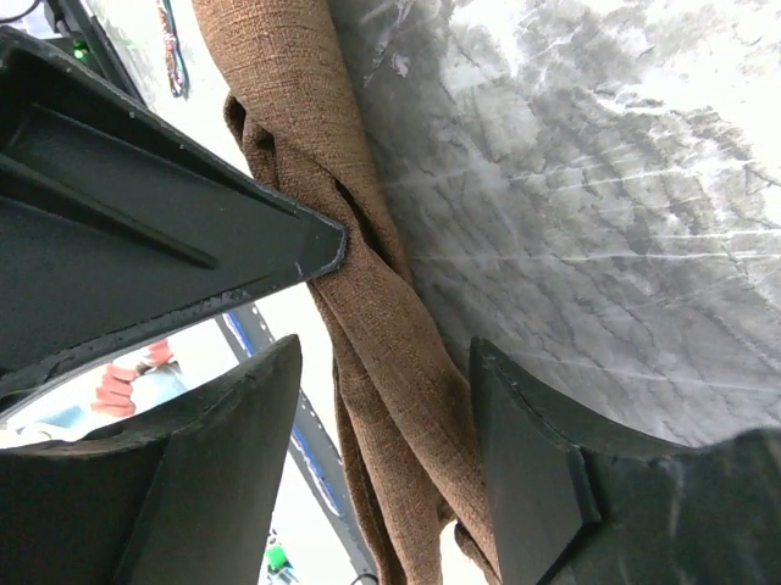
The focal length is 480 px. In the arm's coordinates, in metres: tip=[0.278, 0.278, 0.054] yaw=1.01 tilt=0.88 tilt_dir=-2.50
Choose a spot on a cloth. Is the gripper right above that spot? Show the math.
Cloth: at (408, 439)
Where the gripper would land: (382, 349)
Offset right in the picture: about 0.021 m
Offset up in the picture: about -0.017 m
Picture right, in the arm's axes = (cos(yaw), sin(yaw)) = (cos(1.01), sin(1.01)) = (0.532, 0.847)
Picture up, in the arm's axes = (-sin(yaw), cos(yaw)) = (-0.847, 0.532)
Move = offset right * picture right + offset up * picture up = 0.021 * (0.532, 0.847) + (-0.017) * (-0.847, 0.532) = (0.026, 0.009) m
Goal = tip + move = (0.278, 0.278) + (0.026, 0.009) = (0.304, 0.287) m
Length of the move = sqrt(0.026^2 + 0.009^2) = 0.028 m
Lined up (within 0.02 m)? 0.028 >= 0.02, so no
